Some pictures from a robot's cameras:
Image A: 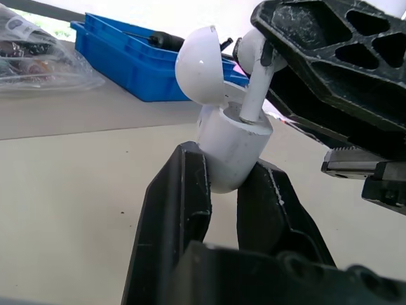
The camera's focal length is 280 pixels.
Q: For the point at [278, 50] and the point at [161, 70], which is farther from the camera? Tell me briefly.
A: Farther: the point at [161, 70]
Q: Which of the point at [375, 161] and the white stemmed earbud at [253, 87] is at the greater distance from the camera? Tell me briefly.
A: Farther: the point at [375, 161]
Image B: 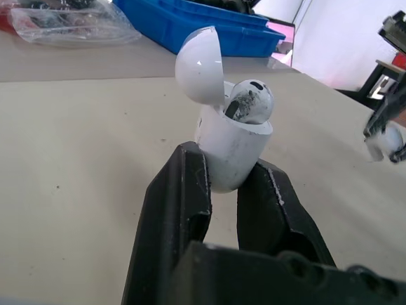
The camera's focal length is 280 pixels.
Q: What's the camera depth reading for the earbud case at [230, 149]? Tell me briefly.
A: Somewhere near 7.6cm.
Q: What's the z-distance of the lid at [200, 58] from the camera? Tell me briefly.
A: Maybe 7.1cm.
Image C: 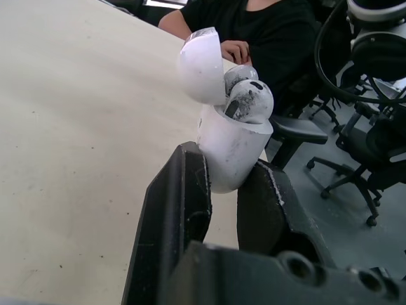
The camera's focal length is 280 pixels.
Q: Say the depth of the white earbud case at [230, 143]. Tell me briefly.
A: 7.8cm.
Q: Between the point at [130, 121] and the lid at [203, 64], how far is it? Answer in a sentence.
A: It's about 23.2cm.
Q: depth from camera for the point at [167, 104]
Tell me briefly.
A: Looks like 35.1cm.
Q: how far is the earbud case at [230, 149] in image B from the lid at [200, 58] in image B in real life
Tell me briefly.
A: Estimated: 2.5cm.
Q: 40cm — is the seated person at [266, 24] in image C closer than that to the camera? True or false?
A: false
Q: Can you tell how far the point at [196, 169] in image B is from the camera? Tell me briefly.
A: Roughly 7.4cm from the viewpoint.
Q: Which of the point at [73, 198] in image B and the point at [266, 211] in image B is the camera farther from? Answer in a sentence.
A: The point at [73, 198] in image B is further.
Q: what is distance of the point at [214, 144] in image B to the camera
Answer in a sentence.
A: It's roughly 7.7cm from the lens.
